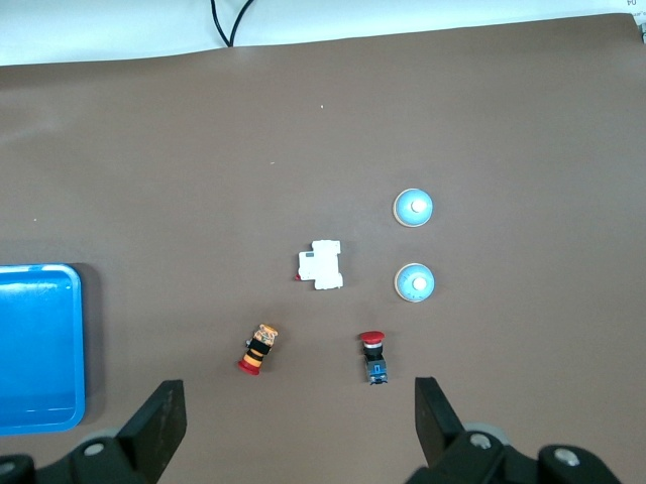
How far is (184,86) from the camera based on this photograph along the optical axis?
0.654 metres

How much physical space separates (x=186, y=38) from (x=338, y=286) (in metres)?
0.488

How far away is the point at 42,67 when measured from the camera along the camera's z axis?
25.54 inches

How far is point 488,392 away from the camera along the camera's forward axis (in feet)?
2.150

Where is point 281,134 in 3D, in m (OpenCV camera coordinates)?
(-0.075, -0.184, 0.657)

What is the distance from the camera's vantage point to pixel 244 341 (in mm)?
646

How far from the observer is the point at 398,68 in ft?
2.179

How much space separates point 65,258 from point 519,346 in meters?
0.774

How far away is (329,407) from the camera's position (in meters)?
0.648

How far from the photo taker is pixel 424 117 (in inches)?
26.13

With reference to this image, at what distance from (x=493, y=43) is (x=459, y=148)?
0.634 ft

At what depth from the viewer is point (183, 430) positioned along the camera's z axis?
0.147m

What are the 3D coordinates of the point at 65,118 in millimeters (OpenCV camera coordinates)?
(-436, -210, 648)

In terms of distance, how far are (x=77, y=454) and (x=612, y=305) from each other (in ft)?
2.600

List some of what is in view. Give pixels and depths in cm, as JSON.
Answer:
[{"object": "red-capped pushbutton", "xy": [373, 357], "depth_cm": 62.1}]
